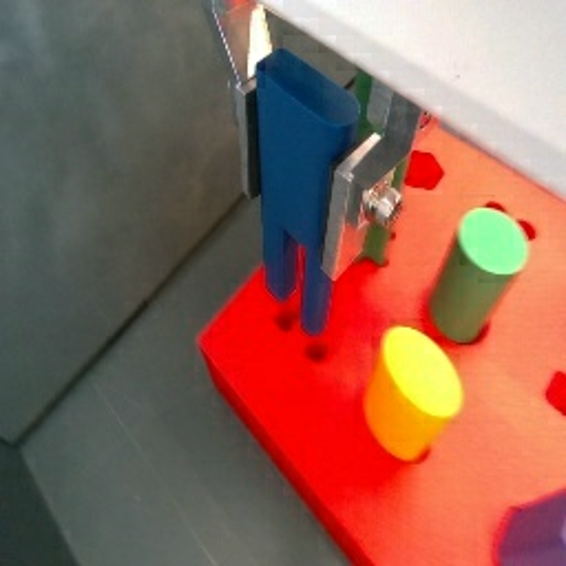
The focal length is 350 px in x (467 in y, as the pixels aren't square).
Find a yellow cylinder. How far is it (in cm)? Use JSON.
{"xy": [414, 390], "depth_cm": 13.8}
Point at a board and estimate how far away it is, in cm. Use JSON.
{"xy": [277, 399], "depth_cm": 19.2}
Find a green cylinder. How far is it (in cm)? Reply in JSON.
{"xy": [476, 270], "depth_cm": 16.5}
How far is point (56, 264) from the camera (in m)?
0.243
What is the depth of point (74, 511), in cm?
21.7
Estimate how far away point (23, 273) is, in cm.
23.3
